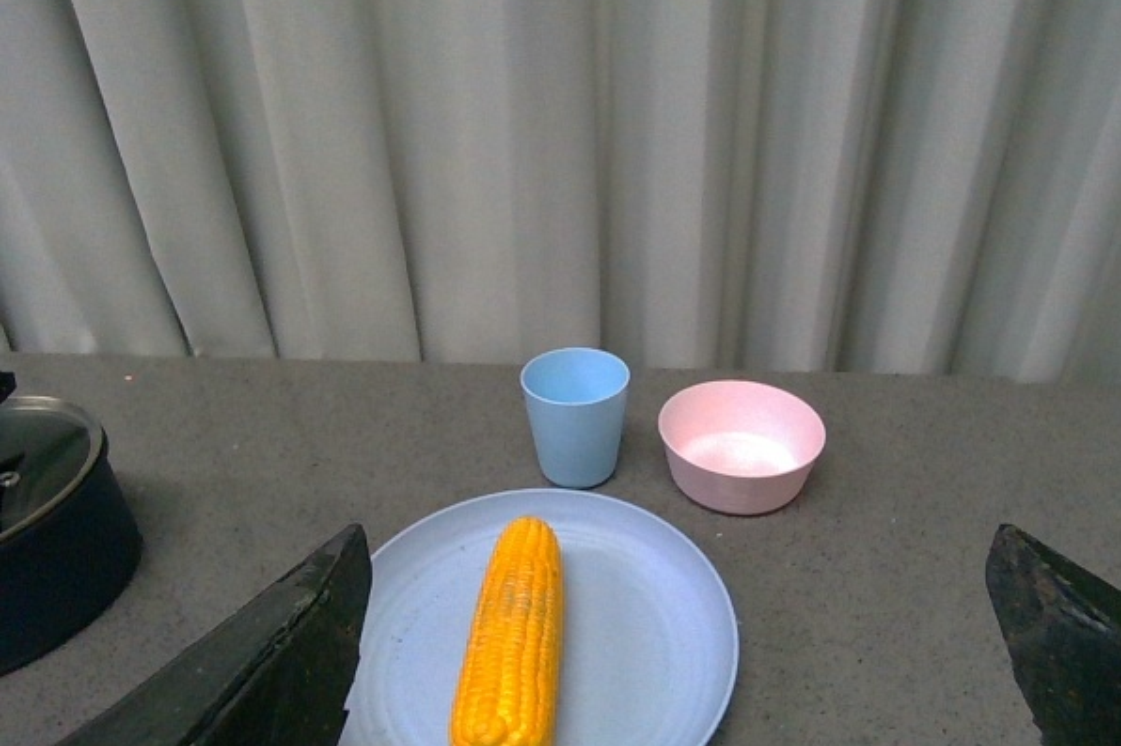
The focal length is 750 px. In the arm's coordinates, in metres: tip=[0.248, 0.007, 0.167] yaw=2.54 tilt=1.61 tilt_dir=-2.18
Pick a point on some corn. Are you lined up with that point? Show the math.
Corn: pixel (503, 713)
Going straight down, the gripper lands: below the image
Gap right in the image ~ -0.060 m
Gap up in the image ~ 0.151 m
Image right, in the arm's axes = (cos(yaw), sin(yaw)) = (cos(2.54), sin(2.54)) = (-0.824, 0.566)
Image up, in the arm's axes = (-sin(yaw), cos(yaw)) = (-0.566, -0.824)
Move = gap right * image right + gap up * image up = -0.060 * (-0.824, 0.566) + 0.151 * (-0.566, -0.824) = (-0.036, -0.158) m
Target = tip + move = (0.248, 0.007) + (-0.036, -0.158) = (0.212, -0.151) m
Length of the move = sqrt((-0.036)**2 + (-0.158)**2) = 0.162 m
Lined up (within 0.02 m)? 0.162 >= 0.02, so no
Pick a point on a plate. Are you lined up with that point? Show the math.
Plate: pixel (649, 662)
Going straight down, the gripper lands: below the image
Gap right in the image ~ 0.010 m
Gap up in the image ~ 0.215 m
Image right, in the arm's axes = (cos(yaw), sin(yaw)) = (cos(2.54), sin(2.54)) = (-0.824, 0.566)
Image up, in the arm's axes = (-sin(yaw), cos(yaw)) = (-0.566, -0.824)
Move = gap right * image right + gap up * image up = 0.010 * (-0.824, 0.566) + 0.215 * (-0.566, -0.824) = (-0.130, -0.171) m
Target = tip + move = (0.248, 0.007) + (-0.130, -0.171) = (0.118, -0.164) m
Length of the move = sqrt((-0.130)**2 + (-0.171)**2) = 0.215 m
Lined up (within 0.02 m)? 0.215 >= 0.02, so no
